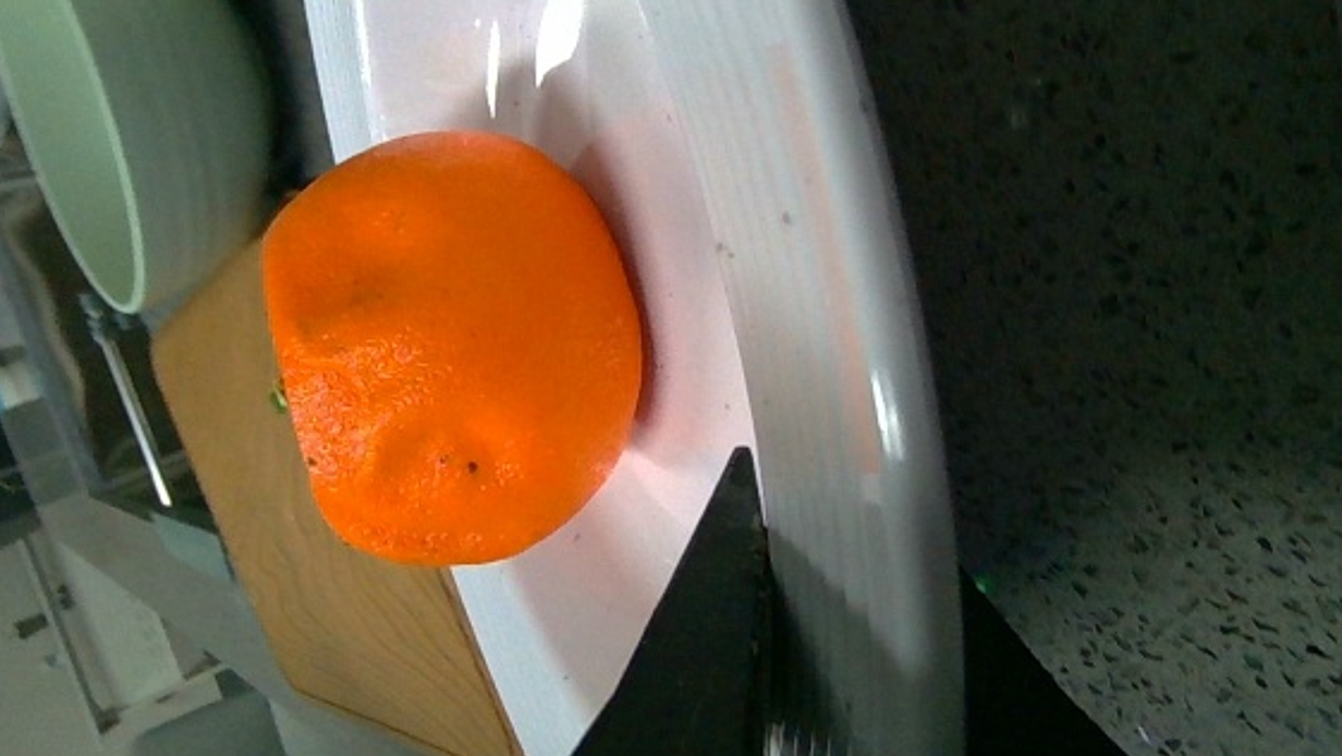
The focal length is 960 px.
Operator: How far should the jaws open to grab the orange at (x=453, y=309)? A rough figure will do.
Robot: ~6 cm
